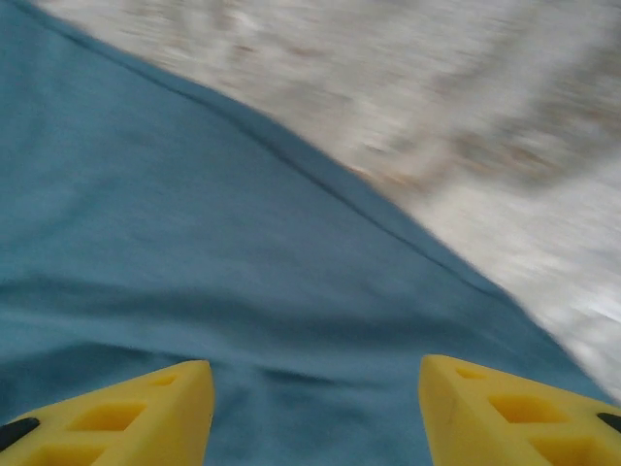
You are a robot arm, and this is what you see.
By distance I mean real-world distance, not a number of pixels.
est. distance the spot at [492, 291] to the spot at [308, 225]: 9.2 centimeters
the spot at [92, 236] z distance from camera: 18.9 centimeters
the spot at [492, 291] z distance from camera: 17.7 centimeters
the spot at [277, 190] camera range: 18.0 centimeters
